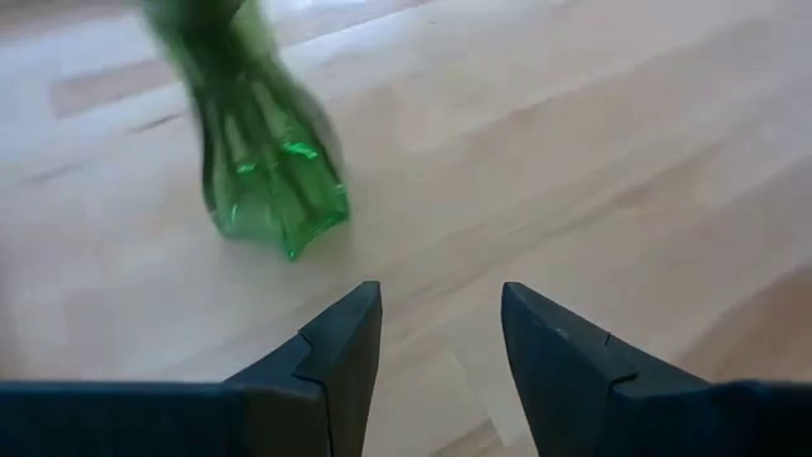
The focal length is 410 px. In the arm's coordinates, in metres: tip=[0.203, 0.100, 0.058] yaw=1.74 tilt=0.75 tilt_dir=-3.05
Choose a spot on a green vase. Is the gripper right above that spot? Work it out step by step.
Green vase: at (268, 166)
Where the gripper would land: (421, 341)
Error right in the image ≈ -0.061 m
Error up in the image ≈ 0.059 m
Image right, in the arm's axes = (cos(yaw), sin(yaw)) = (cos(1.74), sin(1.74)) = (-0.168, 0.986)
Image up, in the arm's axes = (-sin(yaw), cos(yaw)) = (-0.986, -0.168)
Move = error right · image right + error up · image up = -0.061 · (-0.168, 0.986) + 0.059 · (-0.986, -0.168) = (-0.048, -0.070) m
Goal = tip + move = (0.203, 0.100) + (-0.048, -0.070) = (0.155, 0.030) m
Distance to move = √((-0.048)² + (-0.070)²) = 0.085 m
Lined up (within 0.02 m)? 0.085 ≥ 0.02, so no
